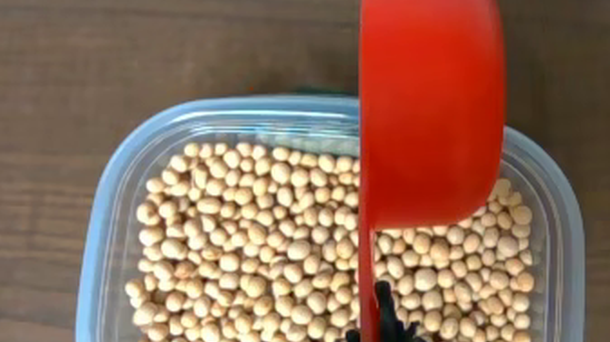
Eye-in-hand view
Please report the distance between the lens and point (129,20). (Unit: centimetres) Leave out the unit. 29.1
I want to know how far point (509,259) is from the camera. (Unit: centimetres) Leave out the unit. 19.5
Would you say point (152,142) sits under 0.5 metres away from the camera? Yes
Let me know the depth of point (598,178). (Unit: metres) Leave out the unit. 0.245
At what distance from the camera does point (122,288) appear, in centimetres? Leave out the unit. 20.2
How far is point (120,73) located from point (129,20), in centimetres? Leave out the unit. 2.6
